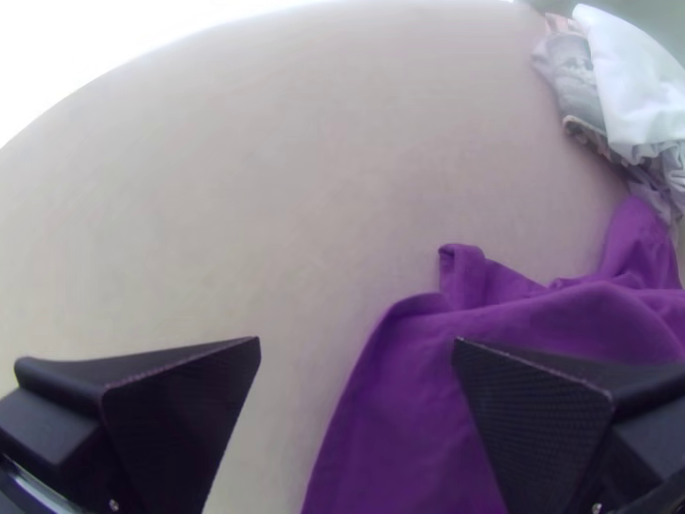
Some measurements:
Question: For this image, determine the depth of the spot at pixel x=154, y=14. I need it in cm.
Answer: 22.4 cm

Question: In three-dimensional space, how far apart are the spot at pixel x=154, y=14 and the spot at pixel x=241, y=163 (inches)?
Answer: 9.3 in

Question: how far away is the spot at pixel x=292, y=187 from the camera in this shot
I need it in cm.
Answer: 18.8 cm

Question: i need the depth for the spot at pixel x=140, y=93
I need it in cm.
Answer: 18.9 cm

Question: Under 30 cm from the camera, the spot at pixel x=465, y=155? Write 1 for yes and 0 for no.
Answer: 1

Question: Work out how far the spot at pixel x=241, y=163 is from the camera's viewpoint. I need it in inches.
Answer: 7.4 in

